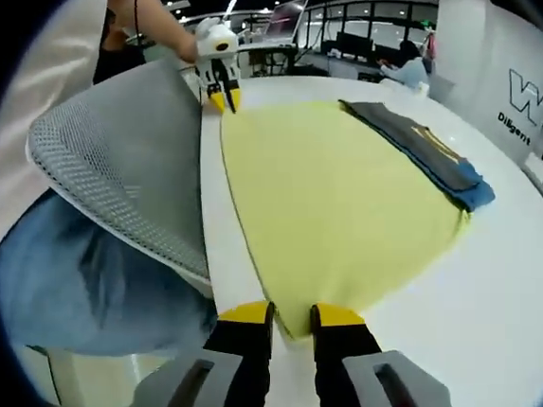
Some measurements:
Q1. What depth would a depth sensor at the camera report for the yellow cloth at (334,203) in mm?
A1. Approx. 179 mm

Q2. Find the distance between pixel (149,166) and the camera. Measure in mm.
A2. Approx. 150 mm

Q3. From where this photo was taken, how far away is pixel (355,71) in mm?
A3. Approx. 1720 mm

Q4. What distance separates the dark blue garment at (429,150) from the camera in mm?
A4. Approx. 262 mm

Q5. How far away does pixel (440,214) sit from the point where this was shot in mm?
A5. Approx. 166 mm

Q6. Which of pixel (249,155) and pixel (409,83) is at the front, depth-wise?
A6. Pixel (249,155)

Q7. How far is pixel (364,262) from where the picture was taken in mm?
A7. Approx. 135 mm

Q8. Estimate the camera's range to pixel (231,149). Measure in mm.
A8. Approx. 253 mm

